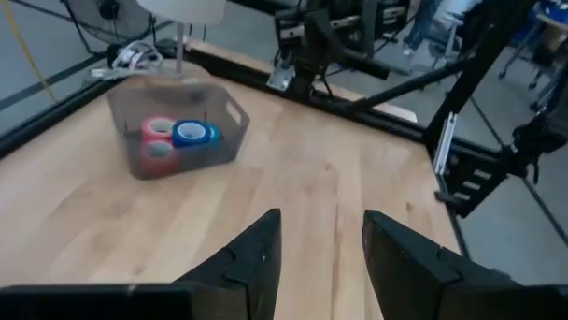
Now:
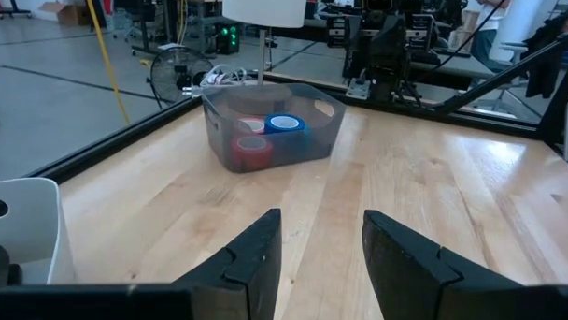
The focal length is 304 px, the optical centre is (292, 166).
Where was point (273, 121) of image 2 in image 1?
[180, 129]
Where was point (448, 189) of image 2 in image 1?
[329, 199]
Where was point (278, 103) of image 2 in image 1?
[195, 94]
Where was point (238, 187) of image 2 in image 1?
[141, 198]
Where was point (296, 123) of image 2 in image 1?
[203, 133]
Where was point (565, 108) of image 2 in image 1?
[444, 121]
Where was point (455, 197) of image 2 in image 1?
[331, 208]
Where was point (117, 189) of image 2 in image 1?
[14, 200]
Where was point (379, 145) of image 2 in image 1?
[284, 147]
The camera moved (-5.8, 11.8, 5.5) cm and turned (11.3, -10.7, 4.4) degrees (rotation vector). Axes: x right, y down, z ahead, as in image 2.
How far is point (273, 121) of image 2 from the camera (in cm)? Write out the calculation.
Same point in image 1: (180, 129)
Lens distortion: small
Corrected for the turn = (180, 129) rotated by (-11.3, 10.7, -4.4) degrees = (241, 196)
Shift in y = 196 - 121 = 75 px
Pixels from centre = 196 - 166 = 30 px
Depth = (focal length * move down - pixels from centre * move ahead) / shift = (304 * 11.8 - 30 * 5.5) / 75 = (3587.2 - 165) / 75 = 3422.2 / 75 = 45.6 cm
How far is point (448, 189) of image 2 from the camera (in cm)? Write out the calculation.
Same point in image 1: (329, 199)
Lens distortion: small
Corrected for the turn = (329, 199) rotated by (-11.3, 10.7, -4.4) degrees = (397, 259)
Shift in y = 259 - 189 = 70 px
Pixels from centre = 259 - 166 = 93 px
Depth = (focal length * move down - pixels from centre * move ahead) / shift = (304 * 11.8 - 93 * 5.5) / 70 = (3587.2 - 511.5) / 70 = 3075.7 / 70 = 43.9 cm
